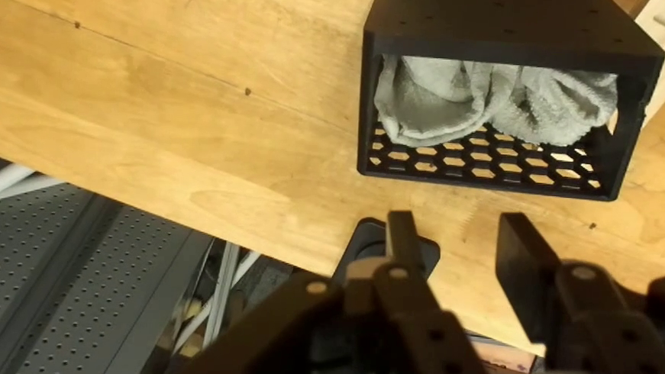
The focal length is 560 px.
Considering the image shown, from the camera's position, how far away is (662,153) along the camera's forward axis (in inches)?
15.79

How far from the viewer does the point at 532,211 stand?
44.5 cm

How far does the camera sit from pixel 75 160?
0.493 meters

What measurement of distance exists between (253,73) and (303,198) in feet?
0.378

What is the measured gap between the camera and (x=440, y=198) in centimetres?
45.4

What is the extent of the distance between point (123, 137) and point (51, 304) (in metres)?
0.700

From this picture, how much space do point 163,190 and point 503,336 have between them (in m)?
0.337

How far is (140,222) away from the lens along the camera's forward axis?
50.33 inches

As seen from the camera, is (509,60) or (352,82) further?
(352,82)

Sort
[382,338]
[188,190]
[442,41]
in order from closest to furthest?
1. [382,338]
2. [442,41]
3. [188,190]

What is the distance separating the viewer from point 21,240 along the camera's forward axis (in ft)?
3.580

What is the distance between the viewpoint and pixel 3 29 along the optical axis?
43.7 centimetres

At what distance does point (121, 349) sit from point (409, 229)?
1.046 m

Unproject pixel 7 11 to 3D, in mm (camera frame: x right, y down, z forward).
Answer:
(-243, -132, 428)

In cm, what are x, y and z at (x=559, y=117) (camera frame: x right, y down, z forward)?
(11.6, -3.6, 28.1)

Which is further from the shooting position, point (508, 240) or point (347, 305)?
point (508, 240)

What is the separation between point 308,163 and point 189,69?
116mm

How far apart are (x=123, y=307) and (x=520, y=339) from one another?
854mm

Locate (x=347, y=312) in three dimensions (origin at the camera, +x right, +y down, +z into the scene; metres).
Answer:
(0.003, 0.027, 0.121)

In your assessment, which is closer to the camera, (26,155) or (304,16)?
(304,16)

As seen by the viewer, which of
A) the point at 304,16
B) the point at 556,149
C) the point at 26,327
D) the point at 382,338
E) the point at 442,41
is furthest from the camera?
the point at 26,327

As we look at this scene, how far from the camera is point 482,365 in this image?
9.0 cm

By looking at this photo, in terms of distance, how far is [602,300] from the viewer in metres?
0.114
